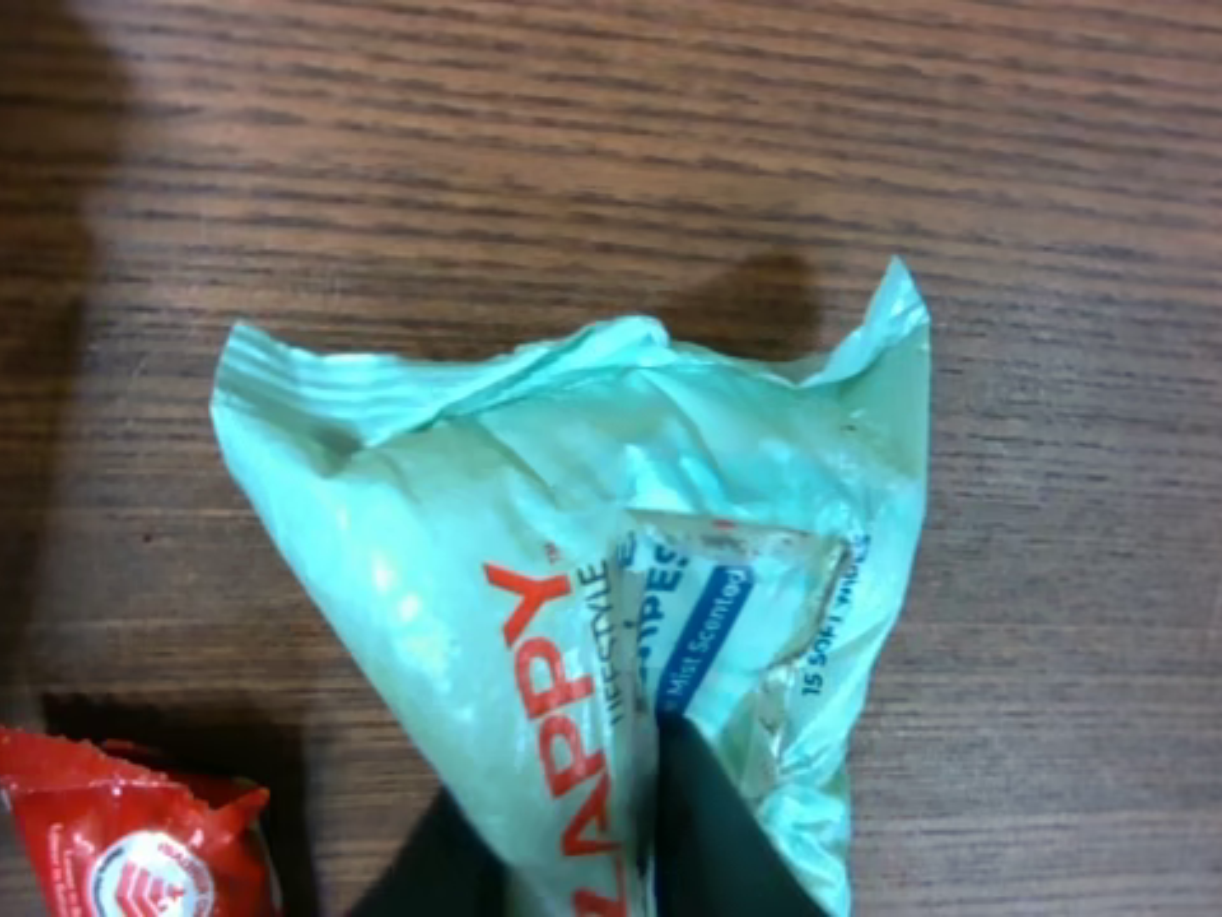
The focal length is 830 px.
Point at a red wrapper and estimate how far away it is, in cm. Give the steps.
Location: (146, 849)
Opposite edges: (16, 821), (255, 821)
Size in pixels = 255 - 16 = 239 px
True size ≈ 2.9 cm
Distance = focal length × true size / size in pixels = 830 × 2.9 / 239 = 10.1 cm
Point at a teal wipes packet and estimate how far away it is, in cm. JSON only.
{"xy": [591, 520], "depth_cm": 7.8}
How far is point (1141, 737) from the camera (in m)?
0.133
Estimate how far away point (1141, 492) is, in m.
0.124
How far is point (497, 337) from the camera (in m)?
0.104
